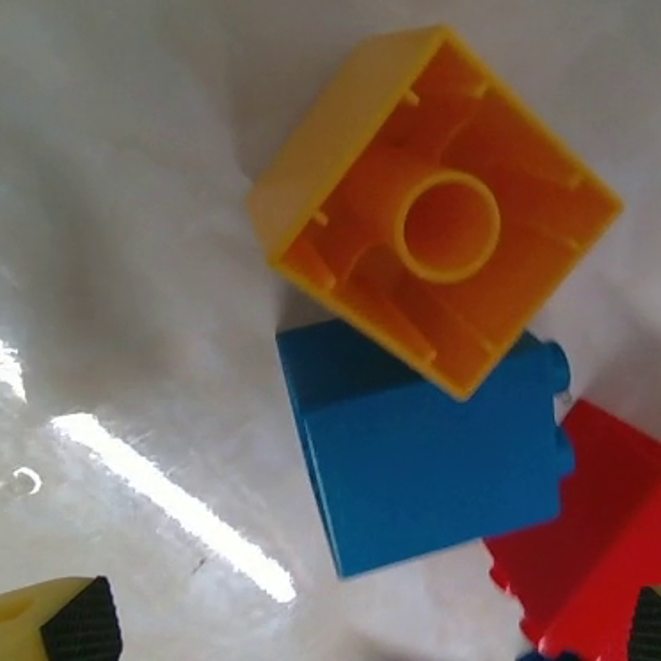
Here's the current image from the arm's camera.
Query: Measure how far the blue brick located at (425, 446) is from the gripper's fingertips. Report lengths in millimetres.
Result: About 25 mm.
